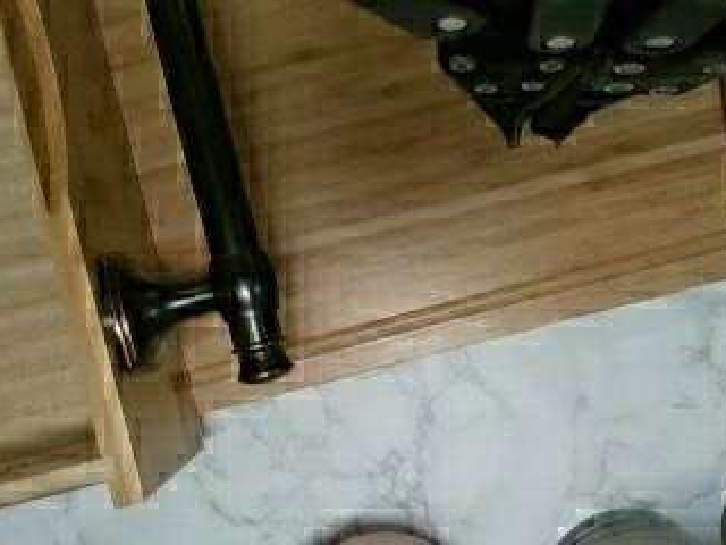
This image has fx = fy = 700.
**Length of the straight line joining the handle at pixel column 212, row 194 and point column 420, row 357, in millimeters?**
135 millimetres

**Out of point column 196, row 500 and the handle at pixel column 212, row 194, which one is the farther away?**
Point column 196, row 500

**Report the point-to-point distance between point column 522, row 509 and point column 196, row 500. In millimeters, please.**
175 millimetres

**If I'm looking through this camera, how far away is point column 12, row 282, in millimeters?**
364 millimetres

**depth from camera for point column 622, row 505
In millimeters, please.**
375 millimetres

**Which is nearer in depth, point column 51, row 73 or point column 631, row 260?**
Point column 51, row 73

